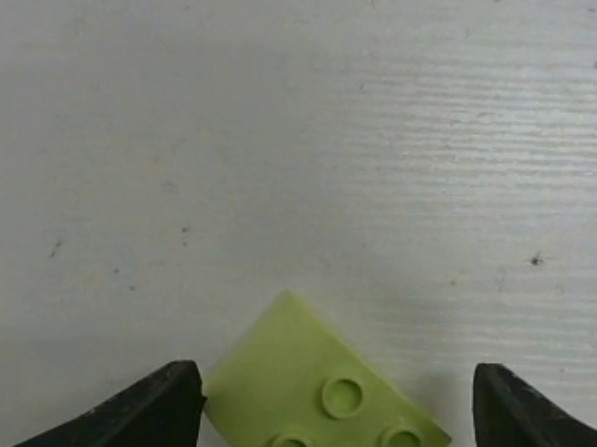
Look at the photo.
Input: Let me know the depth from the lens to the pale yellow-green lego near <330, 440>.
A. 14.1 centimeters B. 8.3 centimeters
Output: A
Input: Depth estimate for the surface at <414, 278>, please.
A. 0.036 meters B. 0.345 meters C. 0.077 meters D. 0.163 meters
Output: D
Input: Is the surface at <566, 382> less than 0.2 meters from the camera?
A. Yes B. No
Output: A
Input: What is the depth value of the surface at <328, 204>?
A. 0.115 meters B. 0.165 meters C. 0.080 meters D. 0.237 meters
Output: B
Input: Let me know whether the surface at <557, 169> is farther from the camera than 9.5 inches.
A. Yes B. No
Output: B
